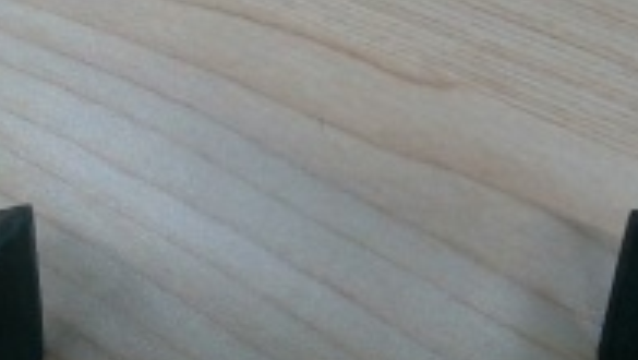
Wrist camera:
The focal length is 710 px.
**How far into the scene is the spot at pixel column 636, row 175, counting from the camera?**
12.0 centimeters

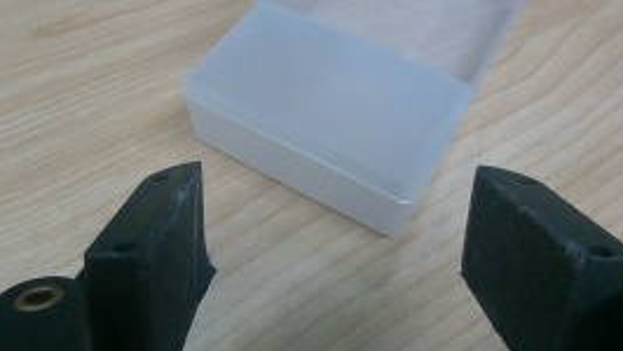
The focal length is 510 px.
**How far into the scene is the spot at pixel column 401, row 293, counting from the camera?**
13.5 centimeters

